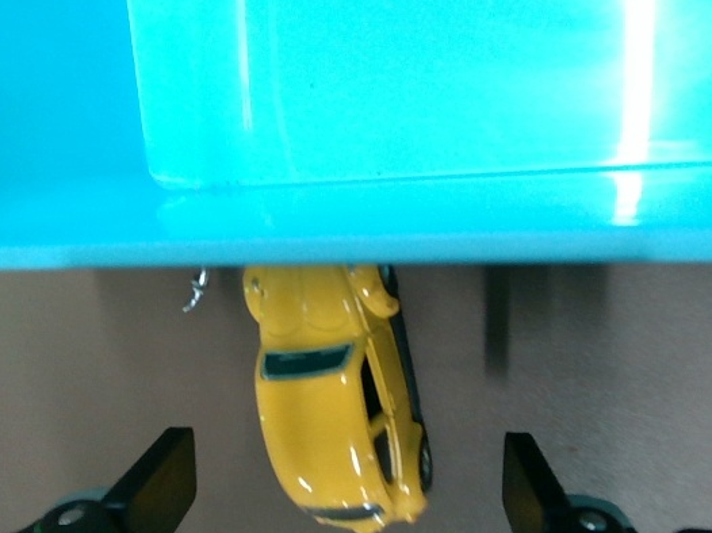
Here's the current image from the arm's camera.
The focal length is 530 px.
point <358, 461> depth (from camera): 15.4 cm
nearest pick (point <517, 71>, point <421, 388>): point <517, 71>
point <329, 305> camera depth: 16.0 cm
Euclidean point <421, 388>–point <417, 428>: 1.4 cm
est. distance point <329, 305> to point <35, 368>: 15.9 cm
